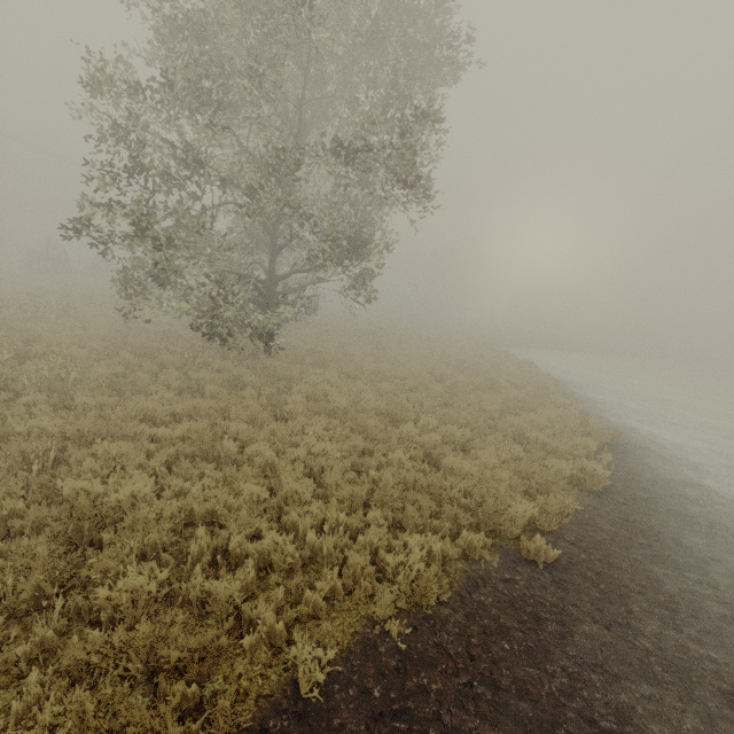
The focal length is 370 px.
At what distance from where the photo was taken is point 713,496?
9.76 metres

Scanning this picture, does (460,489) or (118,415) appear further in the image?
(118,415)

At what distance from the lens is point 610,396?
21.1 metres

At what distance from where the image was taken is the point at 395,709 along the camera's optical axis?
3.60m

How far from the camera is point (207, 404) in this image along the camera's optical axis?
9000mm

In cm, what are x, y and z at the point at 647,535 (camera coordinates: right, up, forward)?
(562, -337, 735)

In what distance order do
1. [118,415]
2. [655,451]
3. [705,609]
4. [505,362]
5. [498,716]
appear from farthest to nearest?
[505,362] → [655,451] → [118,415] → [705,609] → [498,716]

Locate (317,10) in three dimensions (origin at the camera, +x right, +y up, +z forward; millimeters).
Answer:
(-1544, 11022, 11359)

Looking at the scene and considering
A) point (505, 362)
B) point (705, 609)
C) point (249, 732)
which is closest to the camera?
point (249, 732)

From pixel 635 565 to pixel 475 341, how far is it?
28.2m

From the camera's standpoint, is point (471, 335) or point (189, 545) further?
point (471, 335)

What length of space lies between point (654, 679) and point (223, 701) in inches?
191

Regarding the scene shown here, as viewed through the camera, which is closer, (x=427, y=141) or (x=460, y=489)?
(x=460, y=489)

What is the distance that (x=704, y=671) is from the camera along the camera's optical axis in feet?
15.0

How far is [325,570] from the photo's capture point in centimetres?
499

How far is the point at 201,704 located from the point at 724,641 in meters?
6.70

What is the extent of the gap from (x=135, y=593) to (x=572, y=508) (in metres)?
7.70

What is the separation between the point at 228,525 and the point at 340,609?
1.96m

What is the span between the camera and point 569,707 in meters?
3.89

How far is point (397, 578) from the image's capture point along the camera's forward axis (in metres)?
4.97

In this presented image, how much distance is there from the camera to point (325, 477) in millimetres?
7082
